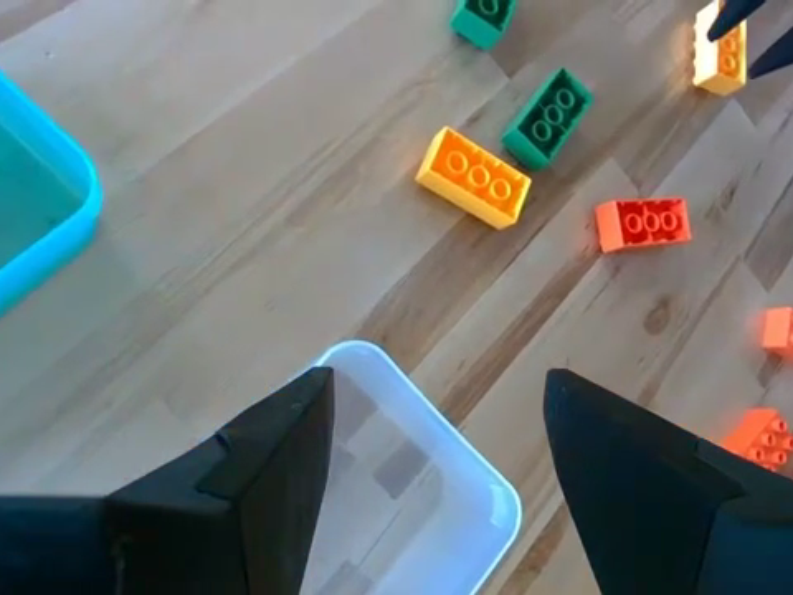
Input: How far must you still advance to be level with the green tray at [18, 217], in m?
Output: 0.159 m
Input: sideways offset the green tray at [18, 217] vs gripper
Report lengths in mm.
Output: left: 196 mm
